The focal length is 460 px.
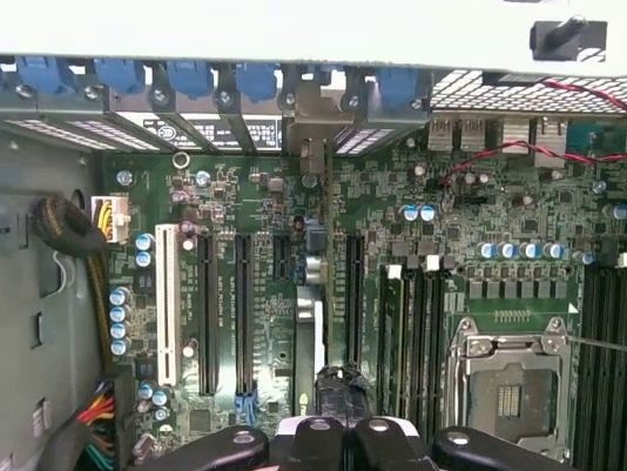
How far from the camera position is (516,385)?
0.271 meters

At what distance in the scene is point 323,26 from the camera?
0.348 feet

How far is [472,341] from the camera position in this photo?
265 mm

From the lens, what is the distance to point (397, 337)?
250 millimetres

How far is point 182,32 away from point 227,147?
13.8 centimetres

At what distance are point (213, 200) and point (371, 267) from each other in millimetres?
96

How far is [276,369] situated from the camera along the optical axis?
0.860ft

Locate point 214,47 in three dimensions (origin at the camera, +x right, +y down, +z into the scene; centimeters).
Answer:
(-2.2, -4.2, 10.5)

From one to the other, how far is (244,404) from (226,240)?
94 mm

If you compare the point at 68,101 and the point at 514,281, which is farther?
the point at 514,281

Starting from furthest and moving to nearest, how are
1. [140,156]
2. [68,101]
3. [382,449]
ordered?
1. [140,156]
2. [68,101]
3. [382,449]

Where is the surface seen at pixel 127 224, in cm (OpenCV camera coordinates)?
(-10.0, -0.6, 24.9)

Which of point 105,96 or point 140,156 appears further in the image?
point 140,156

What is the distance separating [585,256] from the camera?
0.865 feet

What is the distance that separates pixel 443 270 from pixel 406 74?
0.466 ft

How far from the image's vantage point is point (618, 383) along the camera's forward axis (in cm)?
27.5

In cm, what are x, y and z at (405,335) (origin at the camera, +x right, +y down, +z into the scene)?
(5.3, 5.7, 26.3)

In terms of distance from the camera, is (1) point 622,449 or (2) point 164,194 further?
(1) point 622,449

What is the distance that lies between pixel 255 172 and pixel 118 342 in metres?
0.119

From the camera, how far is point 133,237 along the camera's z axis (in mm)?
252

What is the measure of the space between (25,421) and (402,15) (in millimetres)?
203

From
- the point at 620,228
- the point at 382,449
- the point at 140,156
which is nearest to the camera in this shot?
the point at 382,449

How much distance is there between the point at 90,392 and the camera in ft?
0.795
